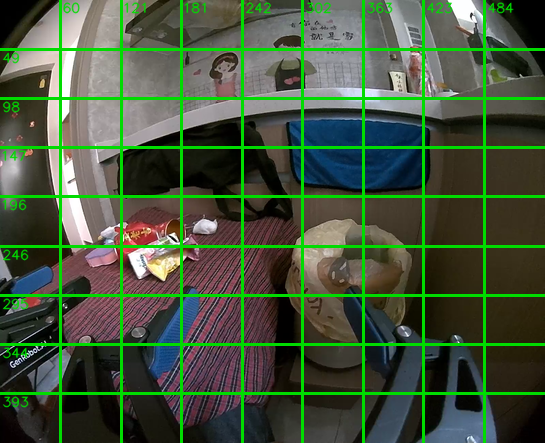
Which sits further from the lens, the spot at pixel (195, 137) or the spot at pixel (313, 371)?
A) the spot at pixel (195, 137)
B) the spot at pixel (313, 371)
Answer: A
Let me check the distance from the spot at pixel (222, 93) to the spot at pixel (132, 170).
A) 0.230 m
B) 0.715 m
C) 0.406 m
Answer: B
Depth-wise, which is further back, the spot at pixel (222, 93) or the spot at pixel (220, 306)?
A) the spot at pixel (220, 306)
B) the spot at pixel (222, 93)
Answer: B
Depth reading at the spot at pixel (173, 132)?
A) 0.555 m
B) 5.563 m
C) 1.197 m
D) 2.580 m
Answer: A
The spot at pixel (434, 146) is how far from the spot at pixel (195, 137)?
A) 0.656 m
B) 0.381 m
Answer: A
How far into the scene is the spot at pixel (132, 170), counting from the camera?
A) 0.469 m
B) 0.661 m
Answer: B
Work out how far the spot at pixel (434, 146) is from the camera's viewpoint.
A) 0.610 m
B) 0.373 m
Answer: B
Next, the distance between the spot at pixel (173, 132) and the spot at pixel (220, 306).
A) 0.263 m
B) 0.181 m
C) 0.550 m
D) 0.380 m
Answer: C
